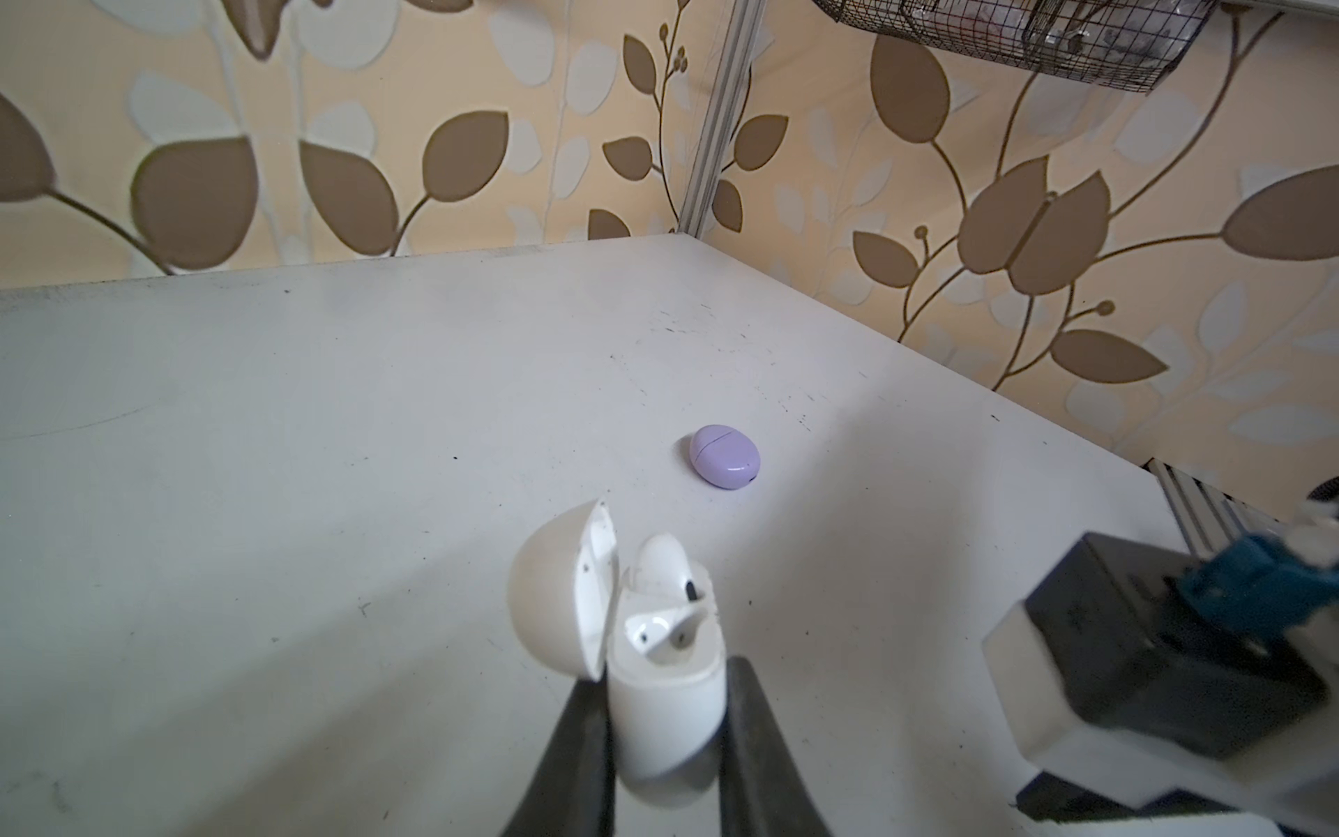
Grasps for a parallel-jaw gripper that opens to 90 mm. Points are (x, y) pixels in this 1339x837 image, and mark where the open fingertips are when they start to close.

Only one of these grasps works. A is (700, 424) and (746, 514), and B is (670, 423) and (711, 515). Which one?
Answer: A

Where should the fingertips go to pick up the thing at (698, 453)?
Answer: [[674, 444], [768, 488]]

